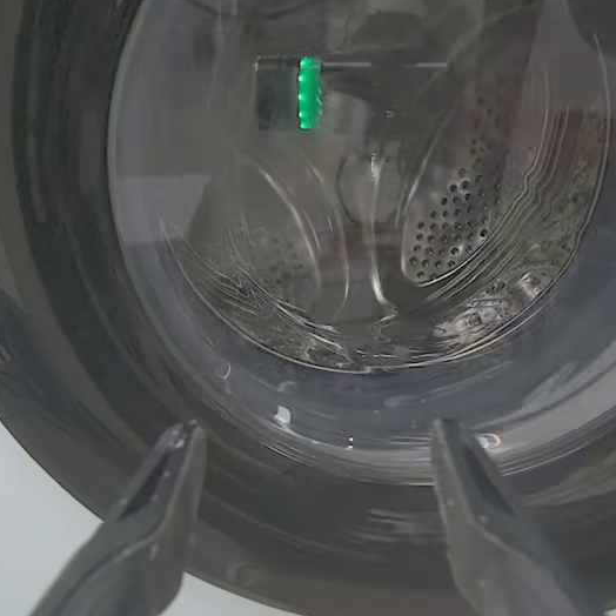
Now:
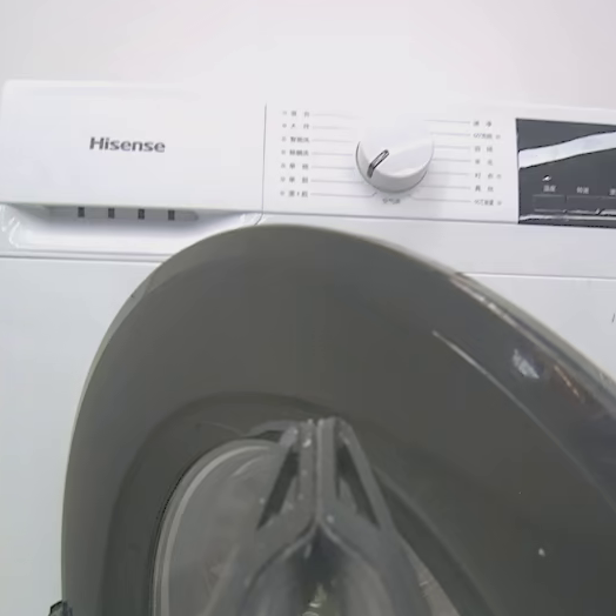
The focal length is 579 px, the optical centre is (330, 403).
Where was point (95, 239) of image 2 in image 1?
out of view
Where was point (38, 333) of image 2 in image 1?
out of view
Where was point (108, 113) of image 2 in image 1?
out of view
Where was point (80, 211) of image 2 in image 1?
out of view
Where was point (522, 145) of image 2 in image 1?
out of view
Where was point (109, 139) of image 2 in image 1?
out of view
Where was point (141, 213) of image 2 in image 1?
out of view
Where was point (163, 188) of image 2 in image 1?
out of view
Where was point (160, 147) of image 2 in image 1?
out of view
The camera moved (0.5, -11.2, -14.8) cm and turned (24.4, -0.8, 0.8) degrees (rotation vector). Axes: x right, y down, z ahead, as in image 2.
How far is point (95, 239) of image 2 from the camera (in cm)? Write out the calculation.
Match in image 1: out of view, so can't triangulate
Depth by eye ≈ 43.7 cm
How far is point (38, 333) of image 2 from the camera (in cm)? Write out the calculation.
Match in image 1: out of view, so can't triangulate
Depth by eye ≈ 43.6 cm
